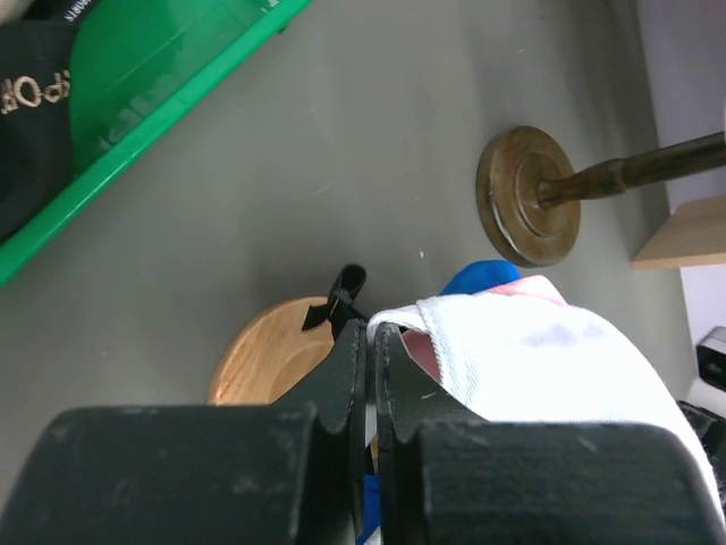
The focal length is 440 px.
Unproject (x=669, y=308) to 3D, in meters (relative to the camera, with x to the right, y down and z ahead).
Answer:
(0.458, 0.053, 0.668)

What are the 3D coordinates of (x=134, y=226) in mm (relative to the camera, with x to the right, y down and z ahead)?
(-151, -30, 283)

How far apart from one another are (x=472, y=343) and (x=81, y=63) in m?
0.291

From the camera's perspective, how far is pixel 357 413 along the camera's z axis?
0.077 meters

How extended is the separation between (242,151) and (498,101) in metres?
0.302

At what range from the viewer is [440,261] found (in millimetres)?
424

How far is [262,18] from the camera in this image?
0.276 metres

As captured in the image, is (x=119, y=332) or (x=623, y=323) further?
(x=623, y=323)

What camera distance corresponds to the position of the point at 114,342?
272 millimetres

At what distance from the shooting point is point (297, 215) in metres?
0.346

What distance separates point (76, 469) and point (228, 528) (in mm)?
12

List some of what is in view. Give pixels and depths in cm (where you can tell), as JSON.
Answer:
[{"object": "wooden knob stand", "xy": [268, 357], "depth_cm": 30.4}, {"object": "blue cap", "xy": [488, 277]}, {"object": "black cap", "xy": [23, 125], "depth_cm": 16.9}, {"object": "green tray", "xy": [170, 78], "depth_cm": 30.1}]

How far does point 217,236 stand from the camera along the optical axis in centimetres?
31.1

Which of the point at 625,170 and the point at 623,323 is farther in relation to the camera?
the point at 623,323

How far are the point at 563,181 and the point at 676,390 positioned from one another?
435mm

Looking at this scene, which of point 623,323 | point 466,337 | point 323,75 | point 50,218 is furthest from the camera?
point 623,323

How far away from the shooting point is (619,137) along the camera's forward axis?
0.623m

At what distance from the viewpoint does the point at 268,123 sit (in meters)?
0.339
